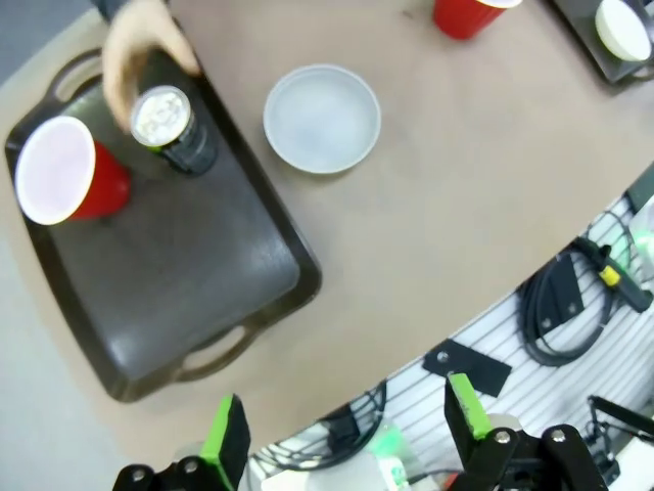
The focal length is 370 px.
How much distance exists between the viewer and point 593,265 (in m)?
0.532

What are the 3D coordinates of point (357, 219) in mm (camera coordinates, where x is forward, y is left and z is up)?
(392, -32, 34)

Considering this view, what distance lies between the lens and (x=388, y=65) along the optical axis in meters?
0.395

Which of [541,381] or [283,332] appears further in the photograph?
[541,381]

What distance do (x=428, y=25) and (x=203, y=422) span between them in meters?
0.556

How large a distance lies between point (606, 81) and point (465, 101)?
28.2 centimetres

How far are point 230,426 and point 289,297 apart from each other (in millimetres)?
261

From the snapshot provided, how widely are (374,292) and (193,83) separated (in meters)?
0.313

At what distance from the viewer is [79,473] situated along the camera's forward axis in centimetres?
37.0

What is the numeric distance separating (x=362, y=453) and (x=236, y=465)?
46.8 cm

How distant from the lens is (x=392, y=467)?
1.628ft

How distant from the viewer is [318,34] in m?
0.391

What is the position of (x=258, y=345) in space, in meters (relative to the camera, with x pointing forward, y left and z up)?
(0.385, 0.074, -0.101)

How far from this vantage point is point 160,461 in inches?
14.84

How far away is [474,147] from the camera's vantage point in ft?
1.310

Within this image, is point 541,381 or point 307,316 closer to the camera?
point 307,316

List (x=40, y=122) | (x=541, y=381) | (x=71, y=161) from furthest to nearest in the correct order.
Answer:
(x=541, y=381) → (x=40, y=122) → (x=71, y=161)

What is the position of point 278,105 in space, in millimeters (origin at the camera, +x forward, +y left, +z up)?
(353, 49, 147)

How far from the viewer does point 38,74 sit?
367 millimetres

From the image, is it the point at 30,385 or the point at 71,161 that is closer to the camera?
the point at 71,161

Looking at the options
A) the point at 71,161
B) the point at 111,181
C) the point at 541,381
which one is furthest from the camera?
the point at 541,381

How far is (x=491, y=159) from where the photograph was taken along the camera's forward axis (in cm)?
40.0

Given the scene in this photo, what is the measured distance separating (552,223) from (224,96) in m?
0.423
